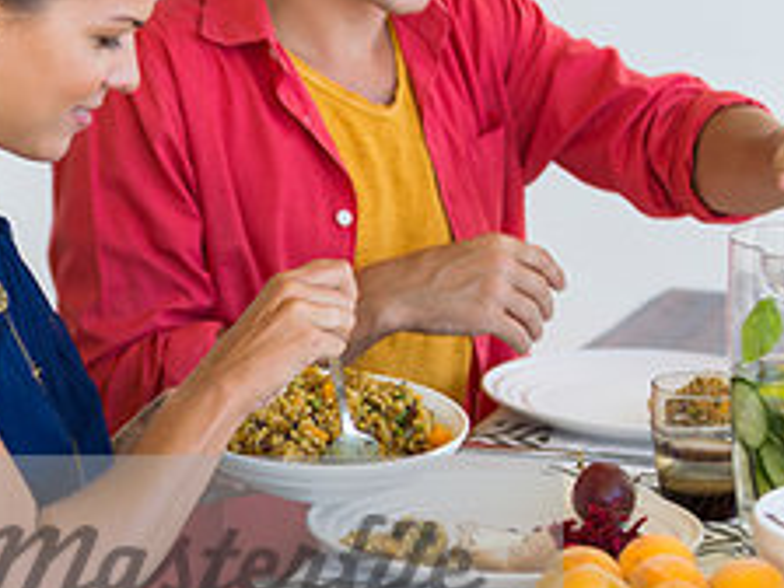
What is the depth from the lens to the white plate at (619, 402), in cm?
243.4
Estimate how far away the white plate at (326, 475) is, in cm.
199.6
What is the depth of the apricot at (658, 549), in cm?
164.8
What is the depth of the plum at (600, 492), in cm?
179.3
